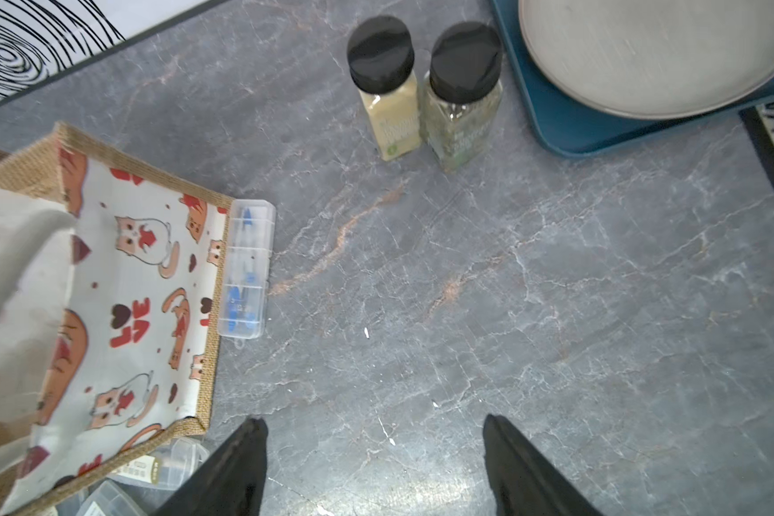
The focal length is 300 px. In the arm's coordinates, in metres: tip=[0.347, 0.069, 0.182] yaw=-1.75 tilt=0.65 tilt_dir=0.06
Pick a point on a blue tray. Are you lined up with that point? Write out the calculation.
Blue tray: pixel (581, 121)
Spot straight below the gripper: (411, 358)
Gap right in the image ≈ 0.146 m
Gap up in the image ≈ 0.188 m
Image right, in the arm's axes = (cos(yaw), sin(yaw)) = (cos(-1.75), sin(-1.75)) = (-0.178, -0.984)
Image up, in the arm's axes = (-sin(yaw), cos(yaw)) = (0.984, -0.178)
Move = gap right * image right + gap up * image up = 0.146 * (-0.178, -0.984) + 0.188 * (0.984, -0.178) = (0.159, -0.177) m
Target = tip + move = (0.347, 0.069) + (0.159, -0.177) = (0.506, -0.108) m
Distance to move = sqrt(0.159^2 + (-0.177)^2) = 0.238 m
Lined up (within 0.02 m)? 0.238 >= 0.02, so no
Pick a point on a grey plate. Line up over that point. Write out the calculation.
Grey plate: pixel (659, 52)
Spot straight below the gripper: (411, 358)
Gap right in the image ≈ 0.204 m
Gap up in the image ≈ 0.234 m
Image right, in the arm's axes = (cos(yaw), sin(yaw)) = (cos(-1.75), sin(-1.75)) = (-0.178, -0.984)
Image up, in the arm's axes = (-sin(yaw), cos(yaw)) = (0.984, -0.178)
Move = gap right * image right + gap up * image up = 0.204 * (-0.178, -0.984) + 0.234 * (0.984, -0.178) = (0.194, -0.242) m
Target = tip + move = (0.347, 0.069) + (0.194, -0.242) = (0.541, -0.173) m
Distance to move = sqrt(0.194^2 + (-0.242)^2) = 0.310 m
Lined up already (within 0.02 m)? 0.310 >= 0.02, so no
